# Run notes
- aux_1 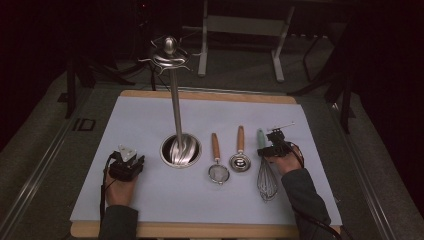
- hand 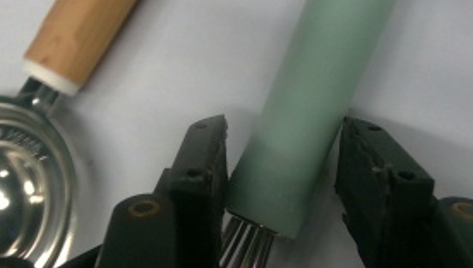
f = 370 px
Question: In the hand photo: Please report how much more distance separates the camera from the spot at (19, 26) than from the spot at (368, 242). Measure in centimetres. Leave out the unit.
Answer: 6.5

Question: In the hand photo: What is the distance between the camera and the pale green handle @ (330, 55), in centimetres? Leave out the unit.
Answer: 9.5

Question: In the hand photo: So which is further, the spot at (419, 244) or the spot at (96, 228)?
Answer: spot at (96, 228)

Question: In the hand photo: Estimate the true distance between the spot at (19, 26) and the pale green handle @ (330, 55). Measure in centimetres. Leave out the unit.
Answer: 11.9

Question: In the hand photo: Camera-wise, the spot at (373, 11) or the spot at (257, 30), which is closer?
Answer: spot at (373, 11)

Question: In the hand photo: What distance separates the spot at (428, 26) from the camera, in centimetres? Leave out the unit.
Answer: 11.9

